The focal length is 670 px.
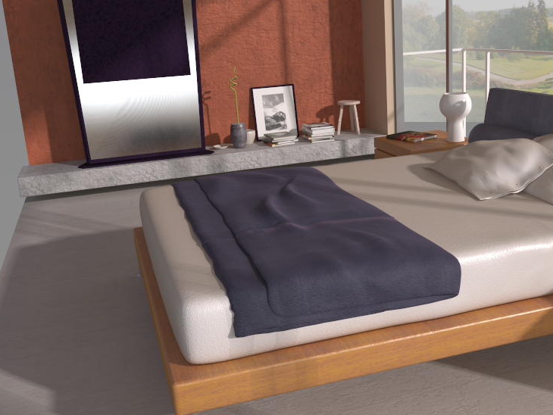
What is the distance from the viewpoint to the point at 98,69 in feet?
19.9

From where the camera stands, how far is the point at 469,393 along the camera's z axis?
266 cm

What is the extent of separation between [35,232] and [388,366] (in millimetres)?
3617

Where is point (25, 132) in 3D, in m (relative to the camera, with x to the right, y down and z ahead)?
(-2.38, -0.72, 6.45)

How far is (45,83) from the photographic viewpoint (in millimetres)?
6391

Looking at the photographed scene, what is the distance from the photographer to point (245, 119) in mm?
6984

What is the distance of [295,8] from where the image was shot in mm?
6841

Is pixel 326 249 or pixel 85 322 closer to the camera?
pixel 326 249

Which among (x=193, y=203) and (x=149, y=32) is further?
(x=149, y=32)

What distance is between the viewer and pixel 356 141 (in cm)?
675

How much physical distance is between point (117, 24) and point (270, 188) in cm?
318

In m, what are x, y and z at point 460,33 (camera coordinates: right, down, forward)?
(6.19, -5.85, 22.30)

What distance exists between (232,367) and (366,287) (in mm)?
555

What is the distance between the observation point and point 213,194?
3607mm

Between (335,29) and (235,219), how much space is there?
4.43 m

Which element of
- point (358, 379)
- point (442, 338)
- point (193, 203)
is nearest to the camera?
point (442, 338)

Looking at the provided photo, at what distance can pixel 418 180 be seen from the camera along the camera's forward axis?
3701 millimetres

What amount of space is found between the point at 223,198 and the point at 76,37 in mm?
3224

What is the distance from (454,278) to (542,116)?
5.91 feet

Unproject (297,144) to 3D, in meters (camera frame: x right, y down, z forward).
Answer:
(0.21, -0.63, 6.67)

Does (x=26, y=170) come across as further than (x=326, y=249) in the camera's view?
Yes

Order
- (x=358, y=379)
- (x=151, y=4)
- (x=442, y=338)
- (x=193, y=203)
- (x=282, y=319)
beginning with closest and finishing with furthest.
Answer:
(x=282, y=319), (x=442, y=338), (x=358, y=379), (x=193, y=203), (x=151, y=4)

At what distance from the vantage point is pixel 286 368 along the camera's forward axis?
2398mm
